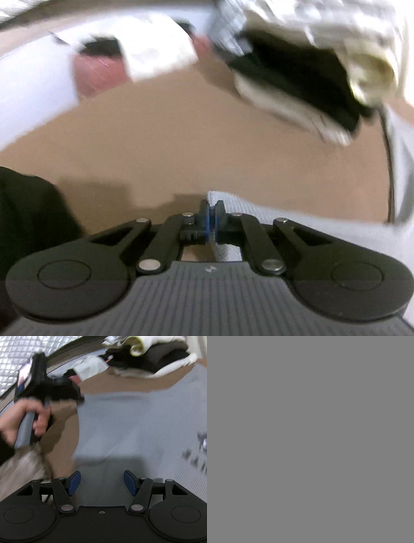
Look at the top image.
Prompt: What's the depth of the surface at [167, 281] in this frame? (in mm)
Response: 56 millimetres

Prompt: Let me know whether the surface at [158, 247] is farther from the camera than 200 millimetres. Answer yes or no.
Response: no

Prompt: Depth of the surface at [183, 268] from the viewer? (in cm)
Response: 6.2 centimetres

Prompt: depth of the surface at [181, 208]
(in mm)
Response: 187 millimetres

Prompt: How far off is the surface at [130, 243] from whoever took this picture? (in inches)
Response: 3.0 inches

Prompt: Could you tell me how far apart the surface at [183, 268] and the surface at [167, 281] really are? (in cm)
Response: 0.8 centimetres

